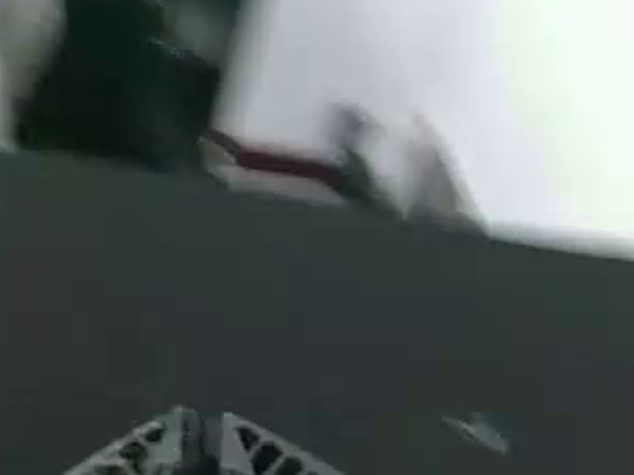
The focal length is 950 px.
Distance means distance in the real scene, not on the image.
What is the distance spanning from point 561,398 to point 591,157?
56.9 cm

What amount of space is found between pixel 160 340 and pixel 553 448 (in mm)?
170

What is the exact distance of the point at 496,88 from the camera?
1145mm

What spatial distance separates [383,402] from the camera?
1.305 feet

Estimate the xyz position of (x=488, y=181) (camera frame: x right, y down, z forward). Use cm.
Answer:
(20.4, -6.7, 115.1)

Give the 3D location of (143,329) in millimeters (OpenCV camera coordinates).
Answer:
(-74, 39, 398)

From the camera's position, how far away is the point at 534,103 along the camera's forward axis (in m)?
1.060

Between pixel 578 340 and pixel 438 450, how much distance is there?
0.118 m

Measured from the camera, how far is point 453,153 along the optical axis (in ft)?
4.095

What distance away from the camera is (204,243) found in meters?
0.455

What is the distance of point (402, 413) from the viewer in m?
0.396

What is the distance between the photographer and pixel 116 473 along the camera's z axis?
11.0 centimetres

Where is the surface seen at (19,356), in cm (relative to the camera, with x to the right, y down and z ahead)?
(-11.8, 4.7, 37.0)

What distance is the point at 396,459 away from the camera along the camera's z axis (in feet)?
1.230

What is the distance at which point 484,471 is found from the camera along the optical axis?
0.380m

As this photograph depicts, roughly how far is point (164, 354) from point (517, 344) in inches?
6.62
